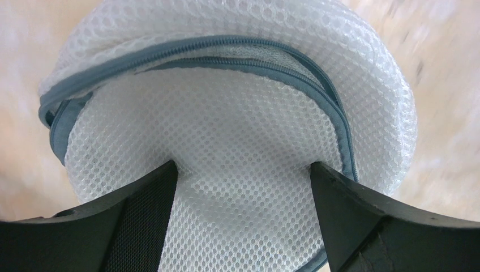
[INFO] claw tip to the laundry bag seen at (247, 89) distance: 2.0 inches
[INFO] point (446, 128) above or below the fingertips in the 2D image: above
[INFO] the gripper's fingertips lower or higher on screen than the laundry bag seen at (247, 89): lower
